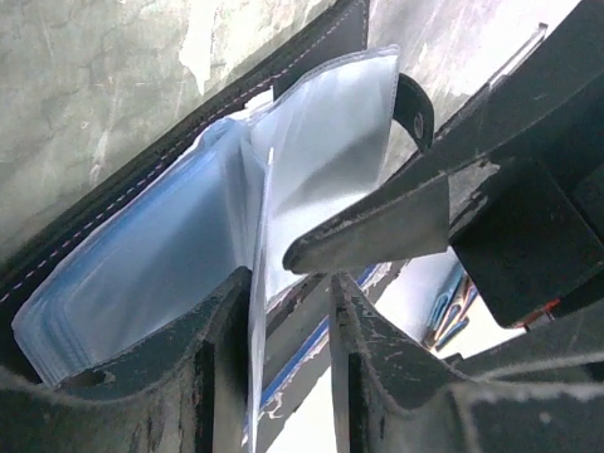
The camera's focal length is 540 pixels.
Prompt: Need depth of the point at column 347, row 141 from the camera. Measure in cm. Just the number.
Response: 18.8

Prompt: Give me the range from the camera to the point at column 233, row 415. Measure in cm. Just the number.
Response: 11.0

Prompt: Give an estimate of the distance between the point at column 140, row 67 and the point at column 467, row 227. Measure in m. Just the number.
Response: 0.133

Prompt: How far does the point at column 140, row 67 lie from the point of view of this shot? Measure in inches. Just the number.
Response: 4.4

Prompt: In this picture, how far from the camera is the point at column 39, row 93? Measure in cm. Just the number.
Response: 9.5

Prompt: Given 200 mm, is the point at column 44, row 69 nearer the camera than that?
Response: yes

